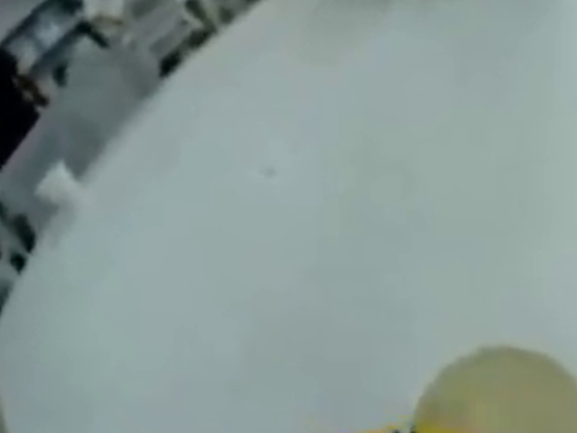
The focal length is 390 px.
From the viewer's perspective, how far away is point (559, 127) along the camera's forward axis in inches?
10.75

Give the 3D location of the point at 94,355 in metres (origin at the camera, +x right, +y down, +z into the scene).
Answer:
(-0.244, 0.150, 0.407)

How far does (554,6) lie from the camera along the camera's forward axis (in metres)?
0.40

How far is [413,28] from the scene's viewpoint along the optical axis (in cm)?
50.2

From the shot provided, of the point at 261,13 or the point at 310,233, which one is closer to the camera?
the point at 310,233

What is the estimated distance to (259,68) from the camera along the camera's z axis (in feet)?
2.13

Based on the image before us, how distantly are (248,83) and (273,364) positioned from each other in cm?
48.5

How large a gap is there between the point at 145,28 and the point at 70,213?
7.974ft

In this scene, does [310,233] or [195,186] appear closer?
[310,233]

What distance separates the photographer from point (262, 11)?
950 millimetres

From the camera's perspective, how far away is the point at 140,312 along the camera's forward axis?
399 mm

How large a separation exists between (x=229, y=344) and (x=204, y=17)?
2973 millimetres

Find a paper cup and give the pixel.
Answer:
[508,411]

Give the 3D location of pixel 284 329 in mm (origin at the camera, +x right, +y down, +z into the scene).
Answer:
(-5, 85, 289)

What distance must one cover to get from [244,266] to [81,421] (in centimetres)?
27.3

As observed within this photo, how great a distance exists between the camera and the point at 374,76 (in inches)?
17.84

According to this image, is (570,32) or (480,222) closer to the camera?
(480,222)

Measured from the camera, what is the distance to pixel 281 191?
392 mm
